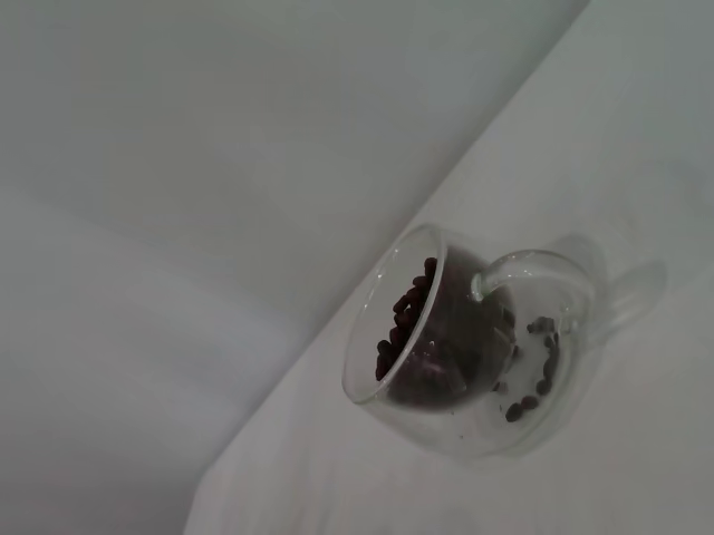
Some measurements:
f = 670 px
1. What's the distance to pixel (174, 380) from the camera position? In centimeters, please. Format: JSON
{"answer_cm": 80.1}
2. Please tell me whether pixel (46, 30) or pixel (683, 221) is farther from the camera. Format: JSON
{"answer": "pixel (46, 30)"}
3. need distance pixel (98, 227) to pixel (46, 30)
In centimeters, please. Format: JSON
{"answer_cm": 19.3}
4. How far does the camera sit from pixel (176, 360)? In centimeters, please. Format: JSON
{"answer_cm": 77.4}
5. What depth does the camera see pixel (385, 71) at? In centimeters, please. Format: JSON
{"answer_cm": 51.2}
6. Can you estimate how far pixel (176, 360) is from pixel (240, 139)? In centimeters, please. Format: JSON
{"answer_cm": 31.9}
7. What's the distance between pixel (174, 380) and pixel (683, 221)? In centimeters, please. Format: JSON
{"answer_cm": 65.2}
